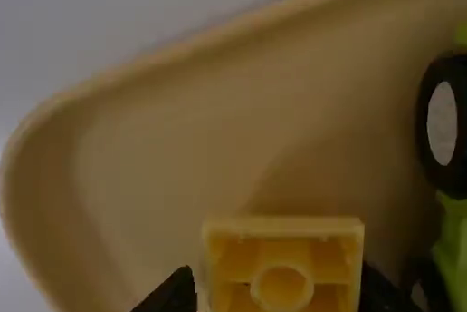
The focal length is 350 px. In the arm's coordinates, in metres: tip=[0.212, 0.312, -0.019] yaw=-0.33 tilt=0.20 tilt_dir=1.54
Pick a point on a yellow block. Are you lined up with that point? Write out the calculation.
Yellow block: pixel (283, 288)
Spot straight below the gripper: (274, 283)
Gap right in the image ≈ 0.002 m
Gap up in the image ≈ 0.009 m
Image right, in the arm's axes = (cos(yaw), sin(yaw)) = (cos(-0.33), sin(-0.33)) = (0.946, -0.324)
Image up, in the arm's axes = (-sin(yaw), cos(yaw)) = (0.324, 0.946)
Move = gap right × image right + gap up × image up = 0.002 × (0.946, -0.324) + 0.009 × (0.324, 0.946) = (0.005, 0.008) m
Goal = tip + move = (0.212, 0.312) + (0.005, 0.008) = (0.217, 0.320) m
Distance to move = √(0.005² + 0.008²) = 0.009 m
Lined up (within 0.02 m)? 0.009 < 0.02, so yes
